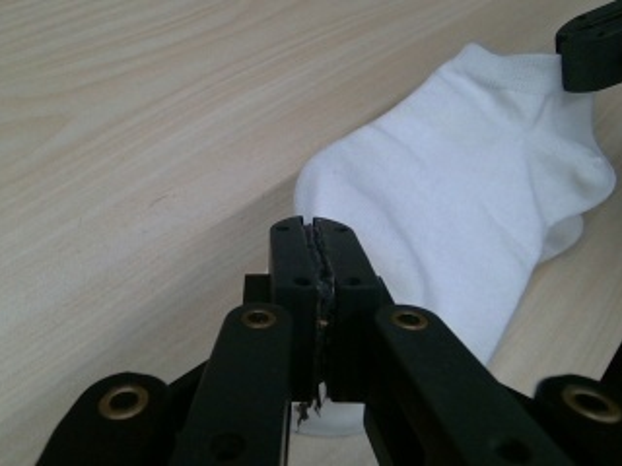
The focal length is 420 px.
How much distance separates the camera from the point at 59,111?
0.18 meters

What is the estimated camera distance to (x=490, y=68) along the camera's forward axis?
19.1cm

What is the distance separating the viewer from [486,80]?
19.1cm

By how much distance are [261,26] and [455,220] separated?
6.59 inches

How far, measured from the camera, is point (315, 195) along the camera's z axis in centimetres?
13.0

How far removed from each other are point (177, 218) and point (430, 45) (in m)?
0.21

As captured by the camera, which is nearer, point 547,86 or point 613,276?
point 547,86

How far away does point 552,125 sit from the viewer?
19.2 centimetres

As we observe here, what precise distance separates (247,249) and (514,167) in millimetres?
116

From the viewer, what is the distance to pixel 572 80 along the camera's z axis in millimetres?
180

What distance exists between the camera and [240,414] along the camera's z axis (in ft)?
0.17

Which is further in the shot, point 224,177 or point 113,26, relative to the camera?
point 113,26

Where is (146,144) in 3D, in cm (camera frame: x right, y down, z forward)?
(-7.5, -4.0, 18.6)

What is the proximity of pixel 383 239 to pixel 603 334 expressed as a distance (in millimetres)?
144

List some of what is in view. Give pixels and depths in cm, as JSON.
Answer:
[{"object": "sock", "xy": [453, 204], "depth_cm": 16.4}]

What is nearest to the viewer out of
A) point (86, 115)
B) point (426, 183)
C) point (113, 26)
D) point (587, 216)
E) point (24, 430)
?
point (24, 430)

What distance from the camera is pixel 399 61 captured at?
10.47 inches

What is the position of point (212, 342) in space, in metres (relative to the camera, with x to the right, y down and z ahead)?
(-0.037, 0.041, 0.153)
